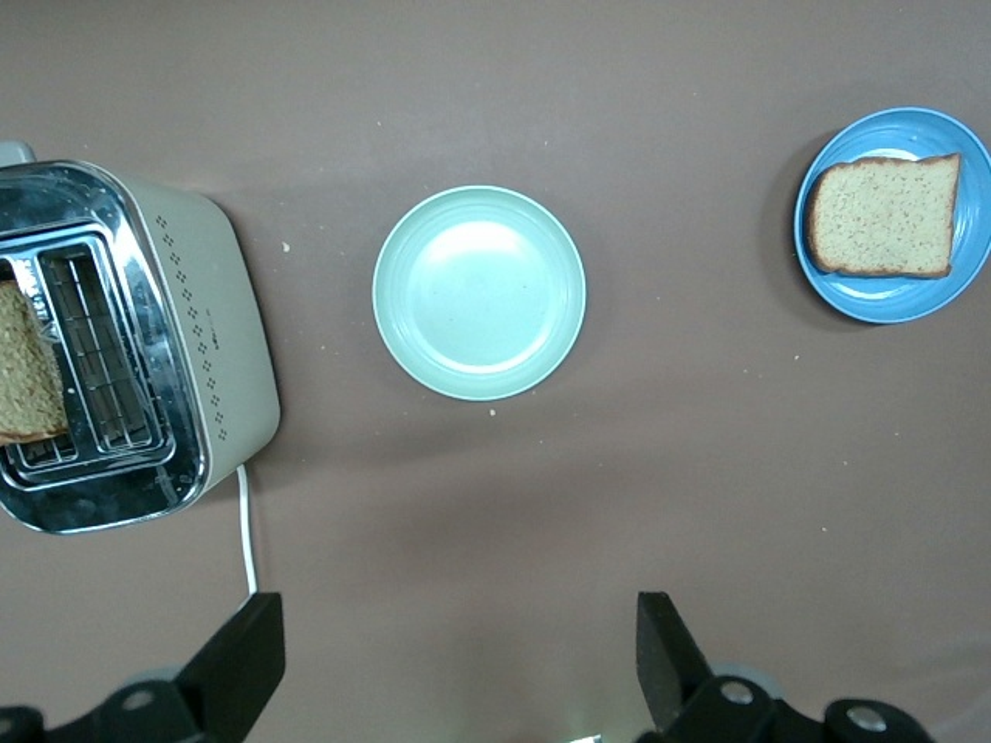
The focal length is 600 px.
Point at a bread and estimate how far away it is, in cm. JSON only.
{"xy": [883, 209], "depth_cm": 56.3}
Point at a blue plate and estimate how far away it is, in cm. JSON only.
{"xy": [895, 132], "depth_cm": 56.9}
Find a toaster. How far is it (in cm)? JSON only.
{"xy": [129, 270], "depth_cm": 39.2}
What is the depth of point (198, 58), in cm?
53.6
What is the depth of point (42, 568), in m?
0.611
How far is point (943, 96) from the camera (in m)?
0.569
